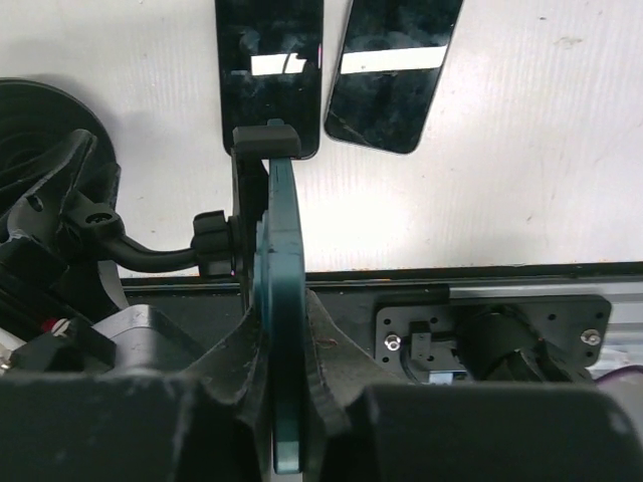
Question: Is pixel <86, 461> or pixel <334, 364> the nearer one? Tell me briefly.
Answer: Pixel <86, 461>.

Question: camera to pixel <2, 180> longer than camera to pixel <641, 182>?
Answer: Nope.

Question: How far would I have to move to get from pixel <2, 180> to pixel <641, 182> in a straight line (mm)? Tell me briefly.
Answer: I get 426 mm.

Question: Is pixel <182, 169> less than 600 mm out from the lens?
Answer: Yep.

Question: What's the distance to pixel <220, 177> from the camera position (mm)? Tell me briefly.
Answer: The camera is 332 mm from pixel <220, 177>.

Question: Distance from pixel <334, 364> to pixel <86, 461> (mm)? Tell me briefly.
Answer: My estimate is 59 mm.

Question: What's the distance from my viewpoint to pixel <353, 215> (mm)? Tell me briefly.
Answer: Looks like 346 mm.

